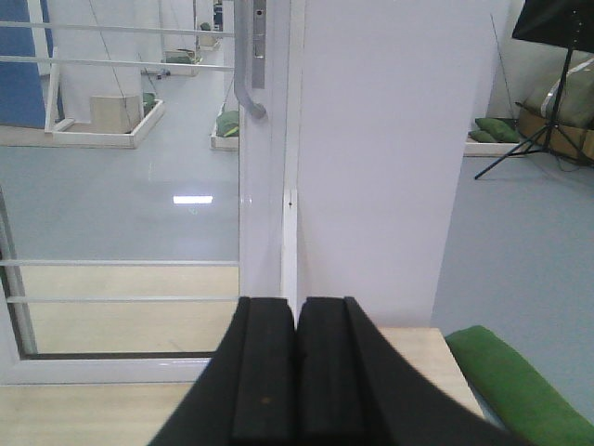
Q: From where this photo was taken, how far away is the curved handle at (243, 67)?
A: Roughly 92.9 cm.
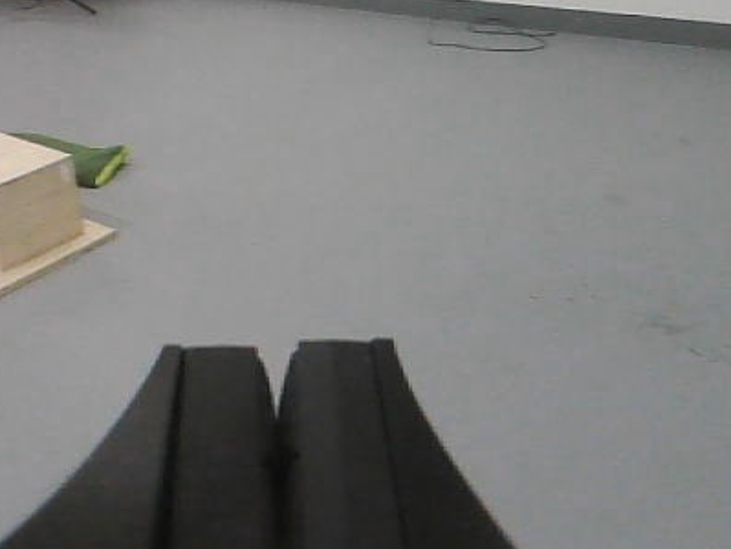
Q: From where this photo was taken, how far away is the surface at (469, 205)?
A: Roughly 227.3 cm.
